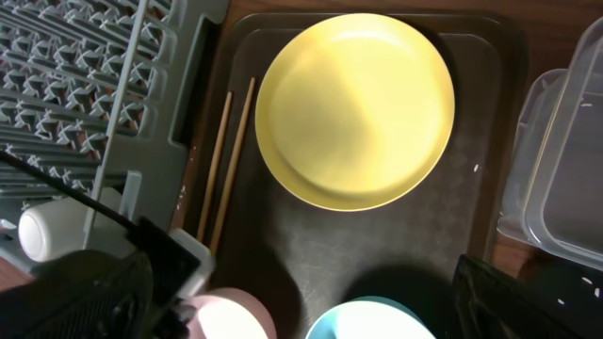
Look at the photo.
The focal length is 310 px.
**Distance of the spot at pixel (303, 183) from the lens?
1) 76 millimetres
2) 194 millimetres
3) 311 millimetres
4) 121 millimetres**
3) 311 millimetres

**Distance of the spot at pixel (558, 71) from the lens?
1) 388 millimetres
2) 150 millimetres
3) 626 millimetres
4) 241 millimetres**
4) 241 millimetres

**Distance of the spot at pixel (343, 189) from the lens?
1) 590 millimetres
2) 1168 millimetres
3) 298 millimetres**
3) 298 millimetres

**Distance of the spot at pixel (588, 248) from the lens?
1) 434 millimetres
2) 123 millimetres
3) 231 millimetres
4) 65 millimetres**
3) 231 millimetres

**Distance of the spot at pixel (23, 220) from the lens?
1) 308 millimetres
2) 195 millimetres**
1) 308 millimetres

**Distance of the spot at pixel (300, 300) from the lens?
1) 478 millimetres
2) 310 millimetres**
2) 310 millimetres

